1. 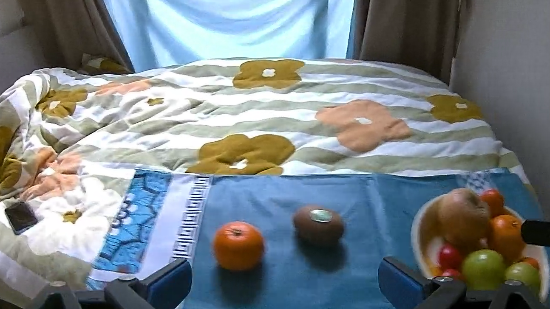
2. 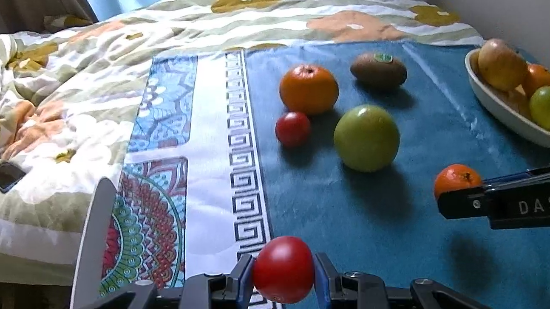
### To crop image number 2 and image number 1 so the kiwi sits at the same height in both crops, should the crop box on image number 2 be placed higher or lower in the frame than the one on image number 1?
higher

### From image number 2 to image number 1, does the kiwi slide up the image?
no

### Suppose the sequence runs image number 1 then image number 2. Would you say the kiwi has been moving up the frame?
yes

